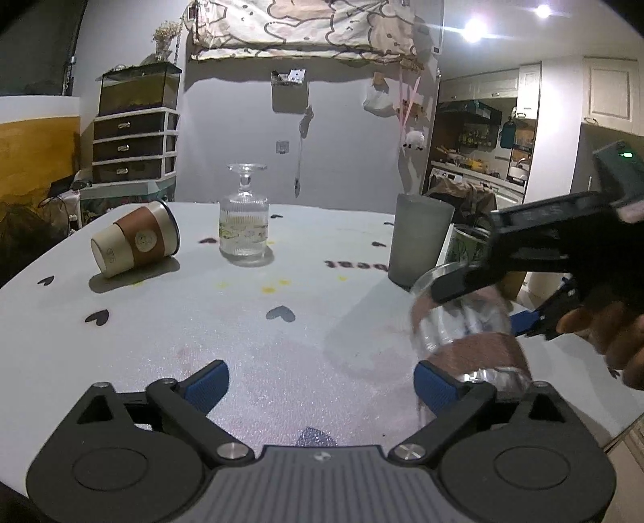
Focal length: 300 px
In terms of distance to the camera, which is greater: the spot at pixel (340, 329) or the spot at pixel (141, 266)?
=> spot at pixel (141, 266)
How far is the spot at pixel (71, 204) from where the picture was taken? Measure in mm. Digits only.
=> 810
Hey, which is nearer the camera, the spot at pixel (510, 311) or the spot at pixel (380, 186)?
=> spot at pixel (510, 311)
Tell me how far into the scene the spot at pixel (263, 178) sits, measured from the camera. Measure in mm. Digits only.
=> 1221
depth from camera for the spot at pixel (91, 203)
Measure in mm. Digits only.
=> 858
